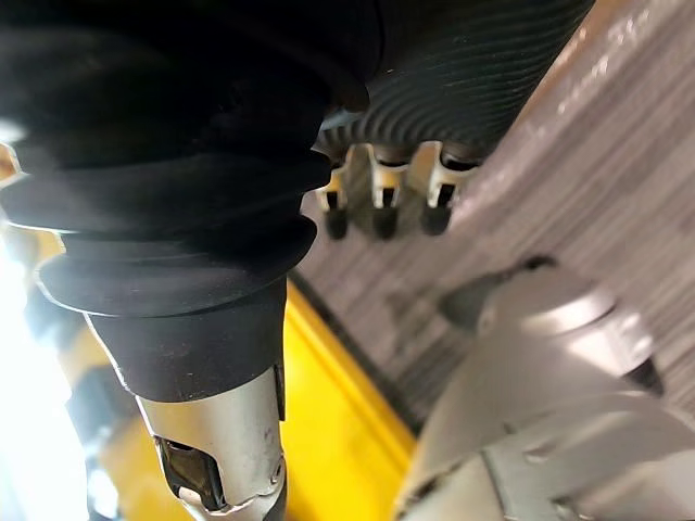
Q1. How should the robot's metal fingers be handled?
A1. Keep your own fingers clear of the joints and avoid forcing them to bend.

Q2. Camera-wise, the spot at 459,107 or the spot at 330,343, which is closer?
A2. spot at 459,107

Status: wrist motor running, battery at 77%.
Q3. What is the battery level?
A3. 77%

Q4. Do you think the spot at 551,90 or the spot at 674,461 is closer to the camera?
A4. spot at 674,461

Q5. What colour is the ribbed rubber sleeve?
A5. The ribbed rubber sleeve is black.

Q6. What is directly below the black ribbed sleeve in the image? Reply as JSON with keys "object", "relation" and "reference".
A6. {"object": "silver metal finger segment", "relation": "below", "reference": "black ribbed sleeve"}

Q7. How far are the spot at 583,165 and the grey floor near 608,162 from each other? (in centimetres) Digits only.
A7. 3.2

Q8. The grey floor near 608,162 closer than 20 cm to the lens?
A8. no

